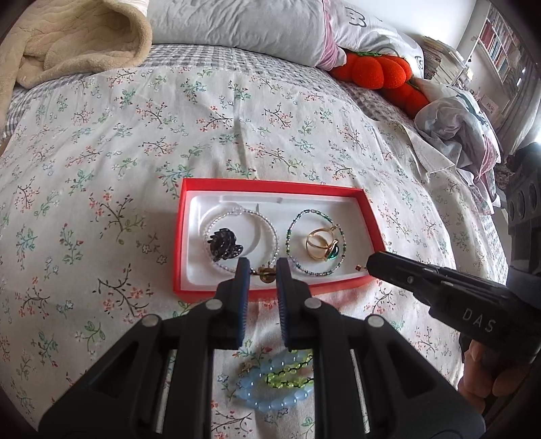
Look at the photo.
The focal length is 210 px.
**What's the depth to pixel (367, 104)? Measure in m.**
Approx. 0.528 m.

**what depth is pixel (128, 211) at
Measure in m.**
Approx. 0.182 m.

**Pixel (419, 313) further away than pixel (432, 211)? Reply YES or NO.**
NO.

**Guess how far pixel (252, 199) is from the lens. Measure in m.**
Approx. 0.183 m.

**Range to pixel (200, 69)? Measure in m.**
Approx. 0.304 m.

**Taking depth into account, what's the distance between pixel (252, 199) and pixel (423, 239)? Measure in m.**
Approx. 0.307 m.

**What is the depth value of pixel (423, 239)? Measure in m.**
Approx. 0.276 m.

